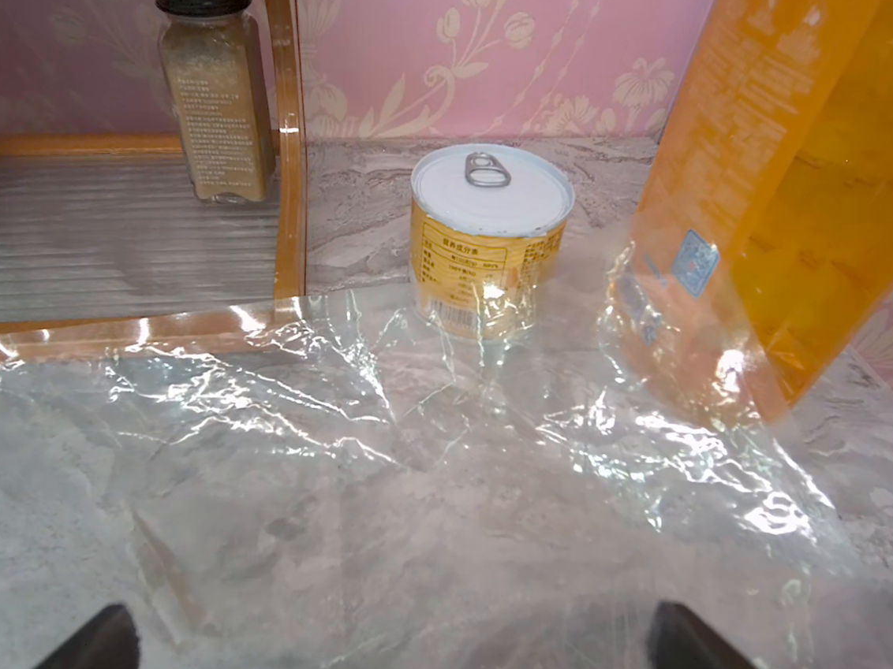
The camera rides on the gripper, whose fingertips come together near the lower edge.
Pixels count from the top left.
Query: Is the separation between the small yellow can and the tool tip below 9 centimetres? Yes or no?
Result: no
